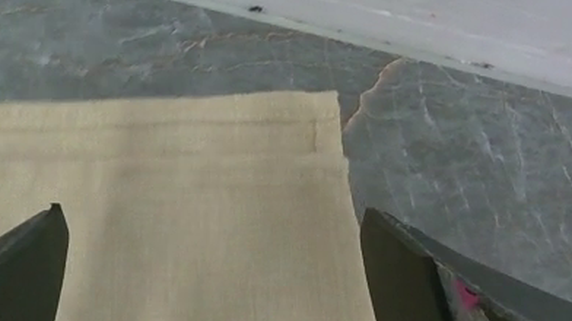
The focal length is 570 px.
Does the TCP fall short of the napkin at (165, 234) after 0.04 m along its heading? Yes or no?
No.
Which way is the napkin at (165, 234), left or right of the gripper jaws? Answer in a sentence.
With the gripper as reference, the napkin at (165, 234) sits to the left.
